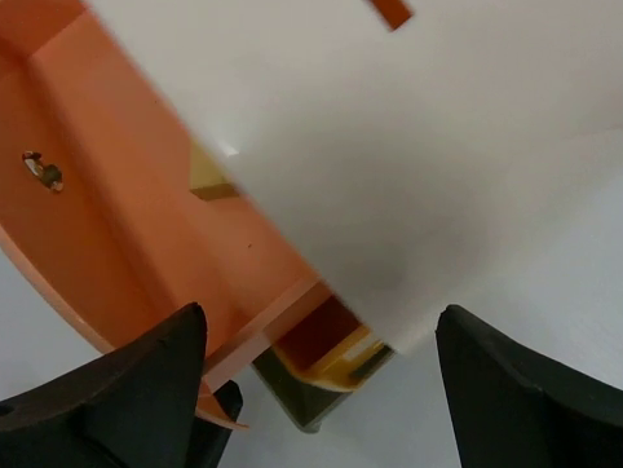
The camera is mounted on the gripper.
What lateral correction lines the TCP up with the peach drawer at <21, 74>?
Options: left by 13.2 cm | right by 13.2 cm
left by 13.2 cm
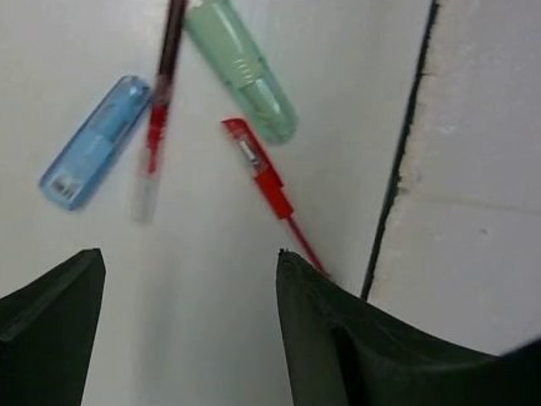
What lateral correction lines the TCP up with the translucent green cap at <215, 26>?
Right by 1.3 cm.
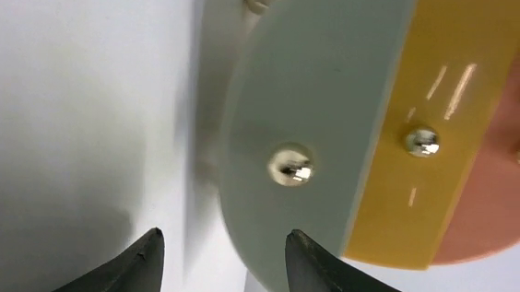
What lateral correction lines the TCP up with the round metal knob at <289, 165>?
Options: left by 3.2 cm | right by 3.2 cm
right by 3.2 cm
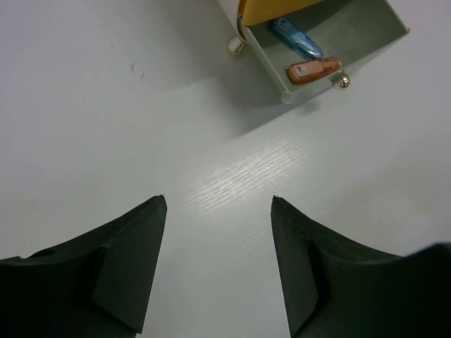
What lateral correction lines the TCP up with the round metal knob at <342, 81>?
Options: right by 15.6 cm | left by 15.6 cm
right by 15.6 cm
